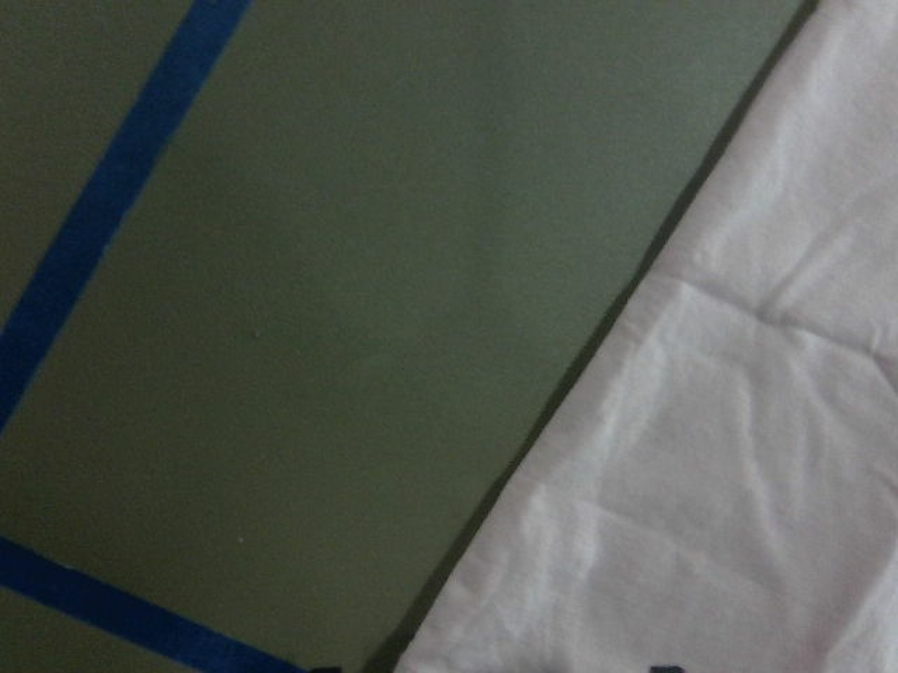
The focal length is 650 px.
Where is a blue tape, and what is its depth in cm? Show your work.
Position in the image: (38, 316)
Edges: (82, 191), (124, 215)
Apparent size = √((124 - 82)² + (215 - 191)²) = 48 px
Real size ≈ 1.0 cm
Distance from the camera = focal length · real size / apparent size = 650 · 1.0 / 48 = 13.5 cm
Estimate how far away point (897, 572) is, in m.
0.182
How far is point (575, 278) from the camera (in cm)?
16.2
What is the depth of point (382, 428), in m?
0.157
